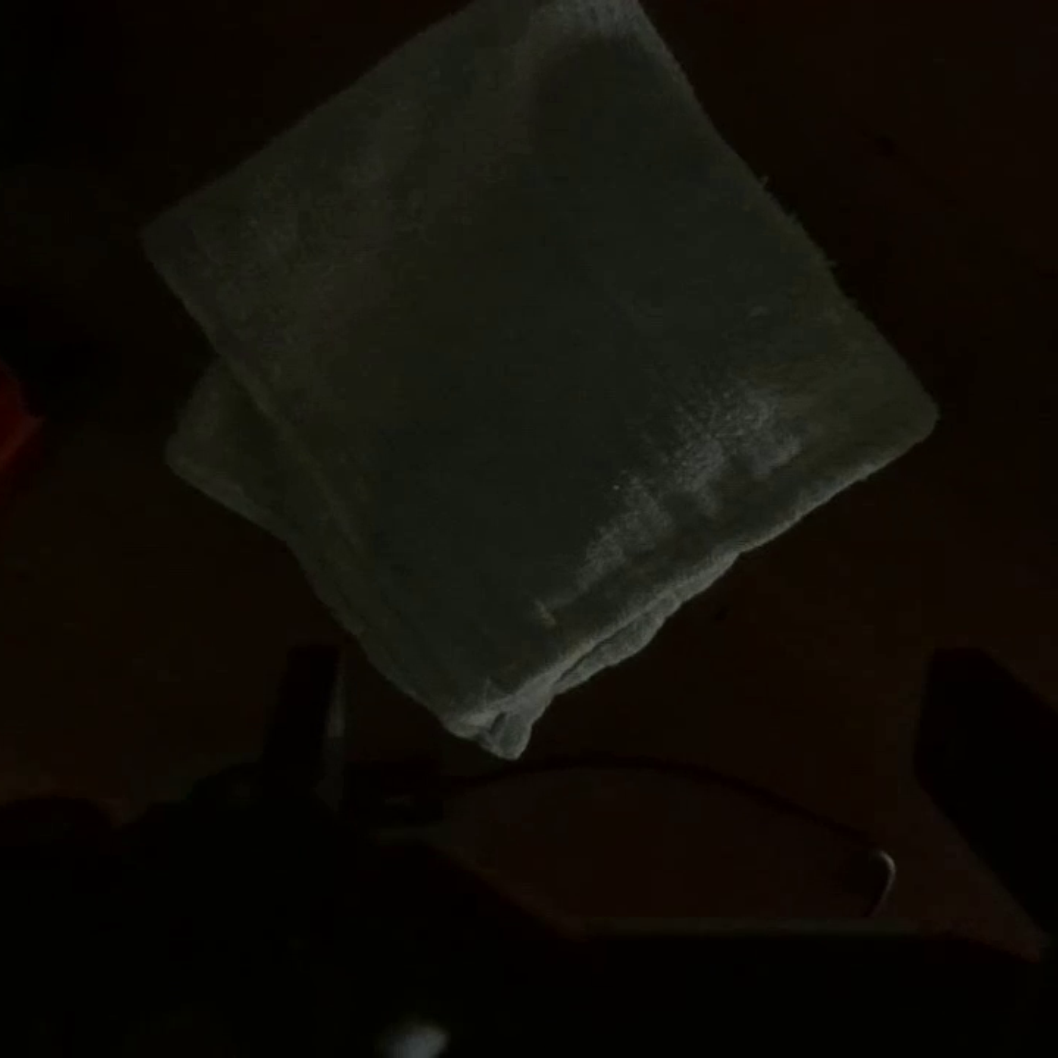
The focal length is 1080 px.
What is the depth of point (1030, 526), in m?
0.384
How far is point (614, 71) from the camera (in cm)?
32.2
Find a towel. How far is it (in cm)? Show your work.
Location: (554, 379)
Edges: (313, 111), (678, 604)
Span in pixels = √((678 − 313)² + (604 − 111)²) = 613 px
Real span ≈ 19.6 cm
Depth = focal length × real span / span in pixels = 1080 × 19.6 / 613 = 34.5 cm
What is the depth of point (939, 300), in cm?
35.1
